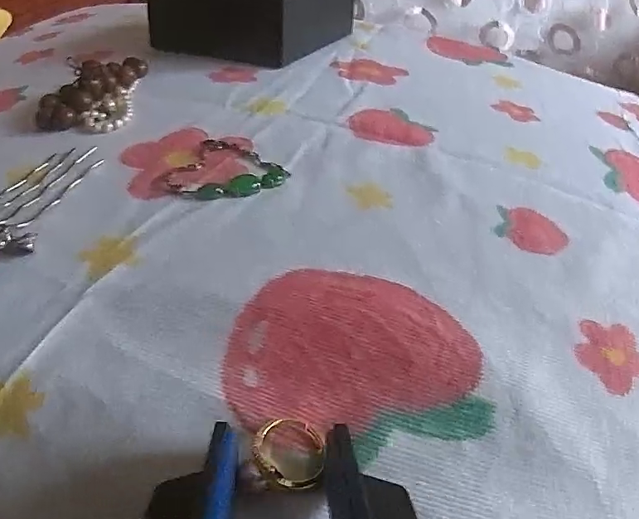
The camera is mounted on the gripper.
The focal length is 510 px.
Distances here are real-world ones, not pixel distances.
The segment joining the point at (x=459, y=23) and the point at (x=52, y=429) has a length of 2.223m.
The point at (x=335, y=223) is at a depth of 0.206m.
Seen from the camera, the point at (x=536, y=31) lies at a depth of 1.855m.
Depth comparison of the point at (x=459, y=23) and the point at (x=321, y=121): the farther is the point at (x=459, y=23).
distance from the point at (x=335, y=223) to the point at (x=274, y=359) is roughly 0.074m
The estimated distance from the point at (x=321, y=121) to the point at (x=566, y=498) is 0.226m.
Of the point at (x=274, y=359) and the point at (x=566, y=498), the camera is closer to the point at (x=566, y=498).
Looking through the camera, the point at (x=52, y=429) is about 0.123m away.
